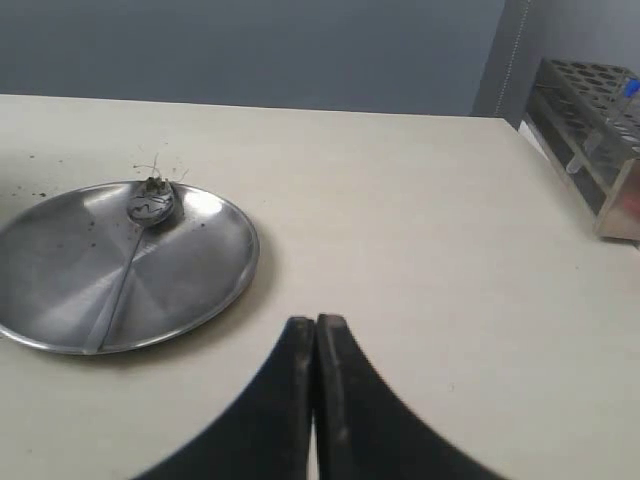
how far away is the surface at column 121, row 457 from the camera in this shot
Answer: 0.274 m
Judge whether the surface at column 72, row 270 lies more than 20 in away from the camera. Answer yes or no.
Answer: no
